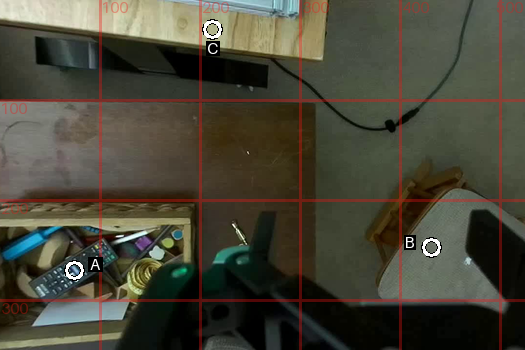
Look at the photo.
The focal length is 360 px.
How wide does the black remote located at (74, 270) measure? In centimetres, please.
Width-wise, the black remote located at (74, 270) comes in at 5.1 centimeters.
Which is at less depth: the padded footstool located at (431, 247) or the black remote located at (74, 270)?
When the padded footstool located at (431, 247) and the black remote located at (74, 270) are compared by distance to the camera, the closer is the black remote.
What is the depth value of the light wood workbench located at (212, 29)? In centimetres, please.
The camera is separated from the light wood workbench located at (212, 29) by 45.0 centimeters.
